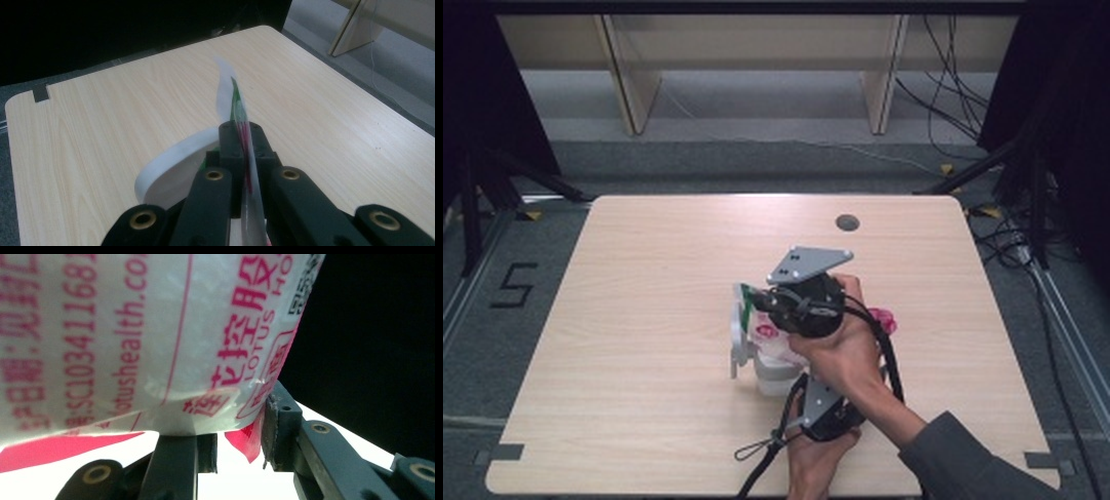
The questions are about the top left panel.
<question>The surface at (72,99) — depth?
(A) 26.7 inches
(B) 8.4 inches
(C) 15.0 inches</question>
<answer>(C)</answer>
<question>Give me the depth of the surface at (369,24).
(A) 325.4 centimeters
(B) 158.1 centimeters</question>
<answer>(B)</answer>
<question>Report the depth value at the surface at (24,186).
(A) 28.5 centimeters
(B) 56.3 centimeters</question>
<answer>(A)</answer>
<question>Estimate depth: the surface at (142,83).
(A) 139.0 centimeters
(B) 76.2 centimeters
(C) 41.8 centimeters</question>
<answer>(C)</answer>
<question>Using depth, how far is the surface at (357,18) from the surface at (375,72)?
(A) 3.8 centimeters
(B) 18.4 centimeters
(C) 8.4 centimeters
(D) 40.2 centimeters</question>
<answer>(D)</answer>
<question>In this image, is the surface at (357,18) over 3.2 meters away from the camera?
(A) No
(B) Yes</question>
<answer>(A)</answer>
